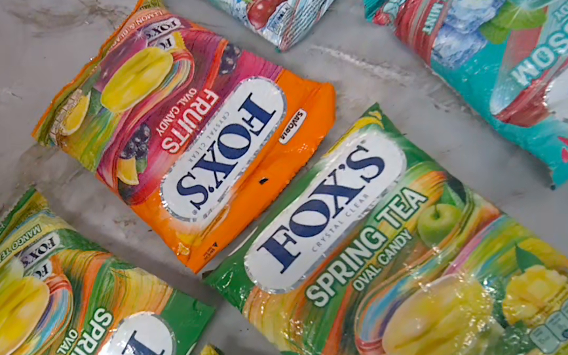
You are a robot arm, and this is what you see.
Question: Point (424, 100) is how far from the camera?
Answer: 0.299 m.

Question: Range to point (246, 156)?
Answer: 0.268 m.

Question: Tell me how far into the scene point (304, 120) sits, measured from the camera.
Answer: 0.280 m.

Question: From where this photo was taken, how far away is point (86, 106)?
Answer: 0.270 m.

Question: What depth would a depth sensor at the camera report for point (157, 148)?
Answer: 0.259 m.

